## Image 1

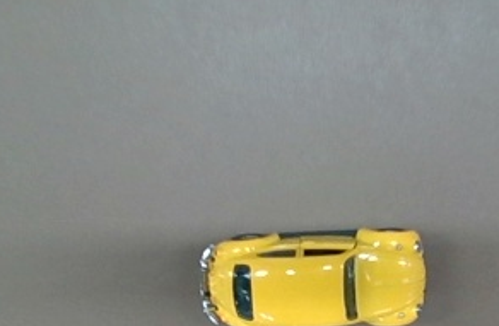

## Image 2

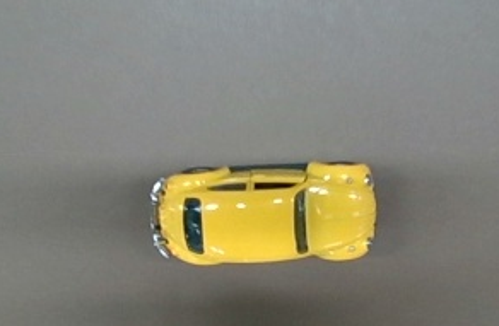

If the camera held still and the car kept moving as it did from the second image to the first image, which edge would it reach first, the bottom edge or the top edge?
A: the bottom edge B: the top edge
A
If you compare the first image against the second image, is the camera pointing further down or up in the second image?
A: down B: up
A
